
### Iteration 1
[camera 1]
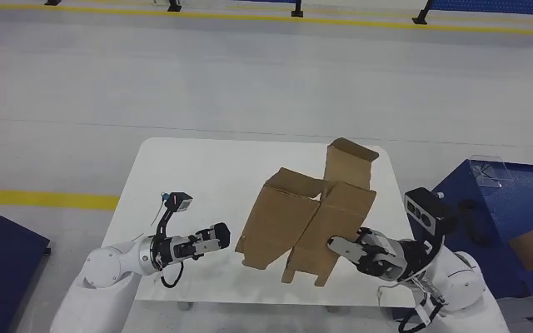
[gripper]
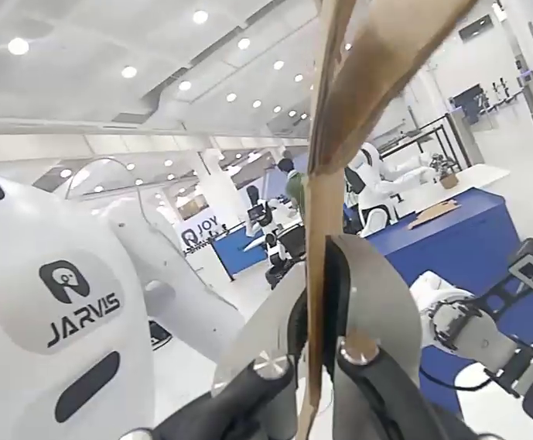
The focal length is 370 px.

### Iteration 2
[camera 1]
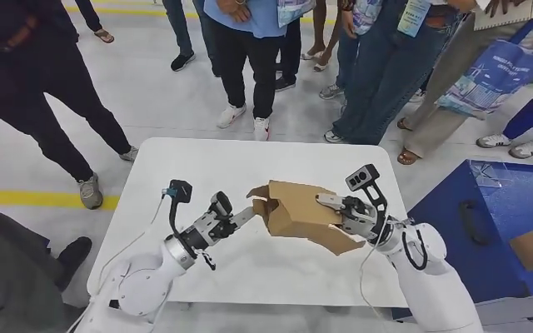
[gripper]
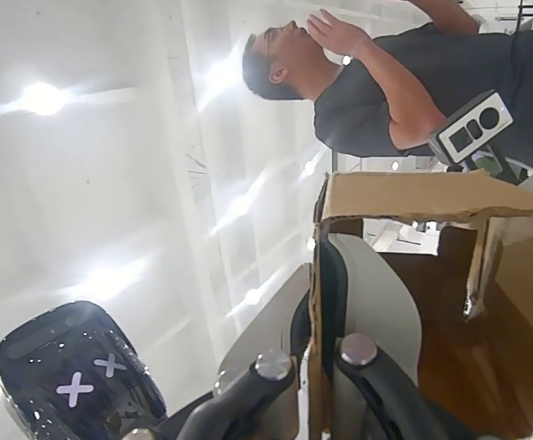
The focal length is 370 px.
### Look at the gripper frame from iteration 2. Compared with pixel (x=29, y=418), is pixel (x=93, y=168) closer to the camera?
No.

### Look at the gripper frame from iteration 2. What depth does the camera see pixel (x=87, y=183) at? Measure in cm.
367.8 cm.

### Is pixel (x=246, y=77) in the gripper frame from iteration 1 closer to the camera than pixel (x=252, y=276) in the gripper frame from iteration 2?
No.

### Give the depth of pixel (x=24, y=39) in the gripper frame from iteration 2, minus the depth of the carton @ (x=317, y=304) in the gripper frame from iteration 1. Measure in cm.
321.3 cm.

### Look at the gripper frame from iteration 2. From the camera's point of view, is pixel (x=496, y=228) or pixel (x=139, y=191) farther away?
Pixel (x=139, y=191).

